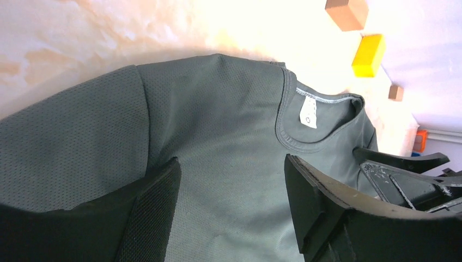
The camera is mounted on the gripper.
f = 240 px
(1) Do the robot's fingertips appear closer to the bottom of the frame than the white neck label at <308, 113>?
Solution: yes
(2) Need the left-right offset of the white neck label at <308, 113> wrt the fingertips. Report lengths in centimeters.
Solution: right 7.8 centimeters
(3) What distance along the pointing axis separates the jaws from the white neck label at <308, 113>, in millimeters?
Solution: 93 millimeters
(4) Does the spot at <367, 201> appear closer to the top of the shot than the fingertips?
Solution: no
